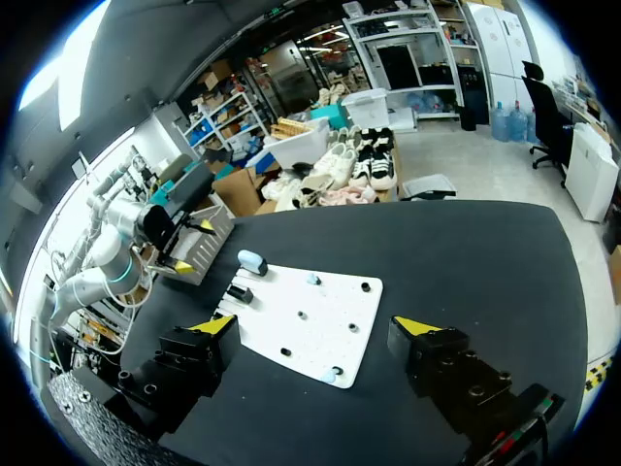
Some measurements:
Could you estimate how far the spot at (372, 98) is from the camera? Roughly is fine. 101 cm.
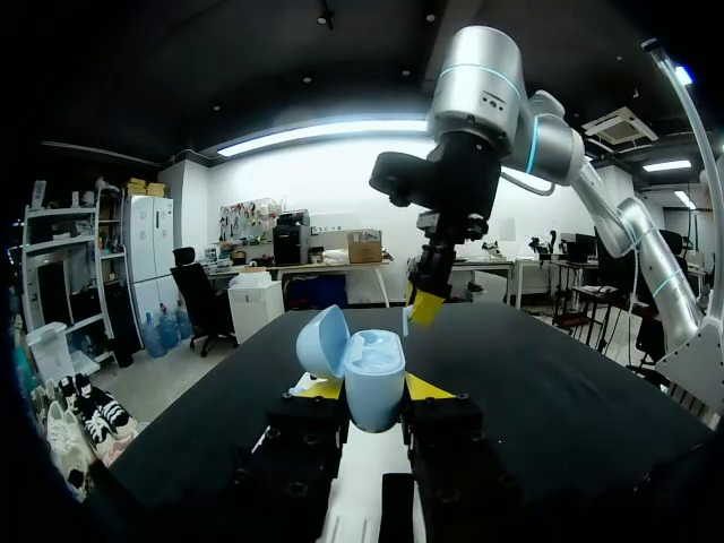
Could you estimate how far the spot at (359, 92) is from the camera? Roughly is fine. 225 cm.
